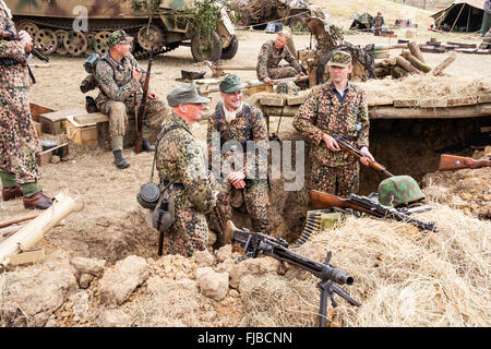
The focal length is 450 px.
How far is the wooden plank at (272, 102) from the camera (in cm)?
657.4
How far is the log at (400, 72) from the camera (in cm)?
945.7
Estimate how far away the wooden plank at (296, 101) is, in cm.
644.9
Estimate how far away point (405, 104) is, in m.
6.156
